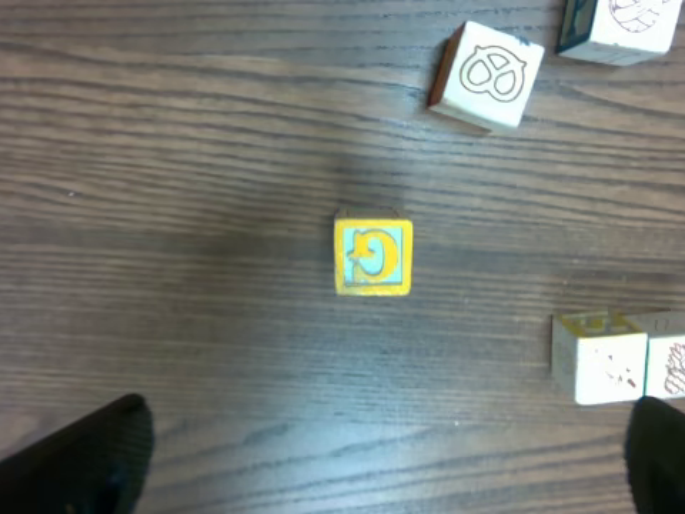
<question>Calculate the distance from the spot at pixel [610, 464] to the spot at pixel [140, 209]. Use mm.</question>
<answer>262 millimeters</answer>
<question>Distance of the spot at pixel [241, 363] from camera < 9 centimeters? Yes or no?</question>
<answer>No</answer>
